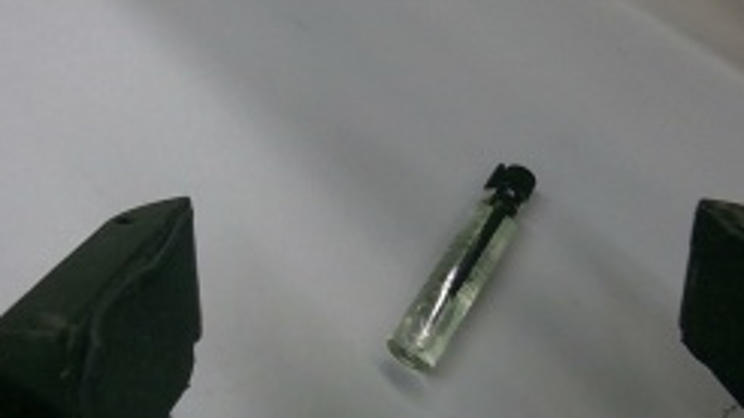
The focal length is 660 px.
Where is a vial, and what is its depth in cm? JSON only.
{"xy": [473, 252], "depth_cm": 13.9}
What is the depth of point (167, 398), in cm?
8.1
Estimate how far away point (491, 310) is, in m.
0.140
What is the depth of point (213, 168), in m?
0.158
